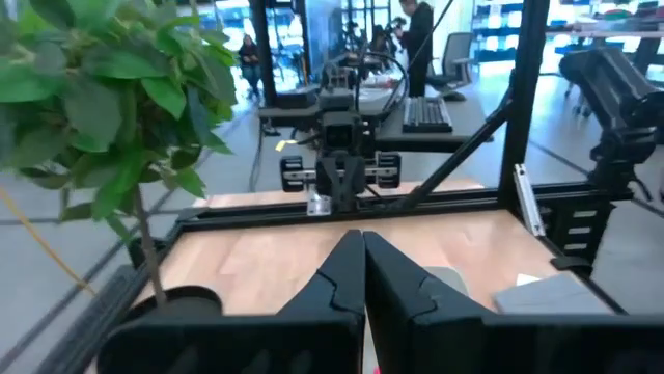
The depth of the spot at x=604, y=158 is 72 cm.
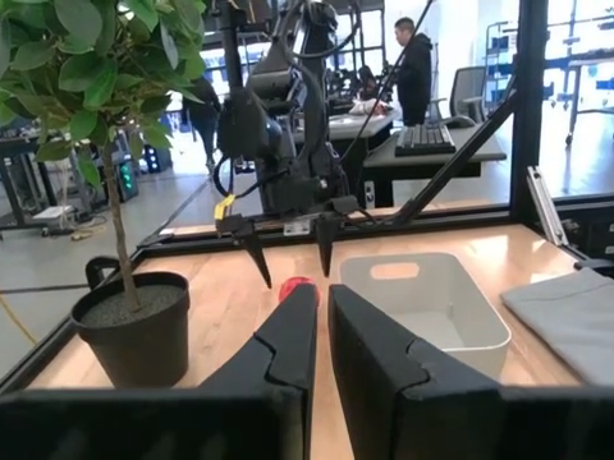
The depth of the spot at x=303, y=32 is 62 cm.
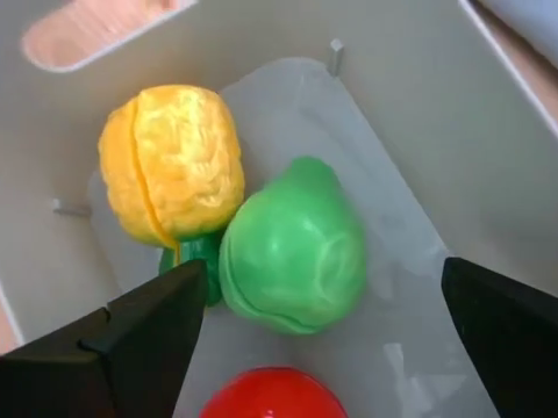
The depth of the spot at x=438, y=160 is 12 cm.
